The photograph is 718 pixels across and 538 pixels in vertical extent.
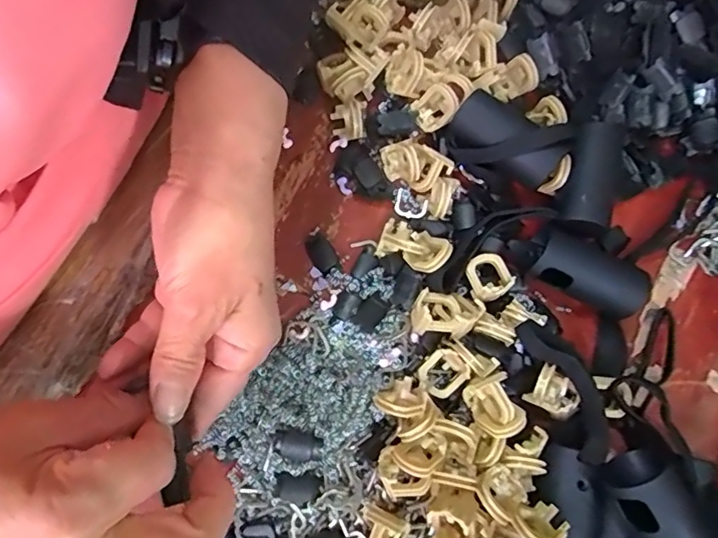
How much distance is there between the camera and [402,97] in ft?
1.026

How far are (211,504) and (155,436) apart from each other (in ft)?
0.109

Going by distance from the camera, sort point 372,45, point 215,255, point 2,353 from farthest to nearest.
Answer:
point 372,45 > point 2,353 > point 215,255

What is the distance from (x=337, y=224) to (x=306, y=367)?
0.085 metres

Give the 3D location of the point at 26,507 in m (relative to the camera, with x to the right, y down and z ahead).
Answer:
(-0.100, 0.072, 0.148)

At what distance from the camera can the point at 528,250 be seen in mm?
311

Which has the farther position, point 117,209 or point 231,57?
point 117,209

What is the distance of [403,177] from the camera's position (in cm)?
30.9

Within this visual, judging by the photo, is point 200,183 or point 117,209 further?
point 117,209

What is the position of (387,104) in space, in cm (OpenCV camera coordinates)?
(1.7, -9.9, 31.3)

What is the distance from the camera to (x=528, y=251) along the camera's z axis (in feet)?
1.022

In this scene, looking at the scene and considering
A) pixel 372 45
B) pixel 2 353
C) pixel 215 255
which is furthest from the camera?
pixel 372 45

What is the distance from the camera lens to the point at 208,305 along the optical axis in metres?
0.194

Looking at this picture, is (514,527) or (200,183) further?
(514,527)

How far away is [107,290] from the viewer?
10.28 inches

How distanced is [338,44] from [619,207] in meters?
0.196

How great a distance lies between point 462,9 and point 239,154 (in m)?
0.192

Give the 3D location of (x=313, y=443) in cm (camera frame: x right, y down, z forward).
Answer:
(-2.3, 8.7, 25.6)

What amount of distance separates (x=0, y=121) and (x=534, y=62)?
0.913 ft

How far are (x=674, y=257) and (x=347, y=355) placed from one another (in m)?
0.211

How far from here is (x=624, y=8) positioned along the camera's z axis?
1.035 feet

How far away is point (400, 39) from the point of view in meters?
0.311

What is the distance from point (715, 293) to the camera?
0.327 metres
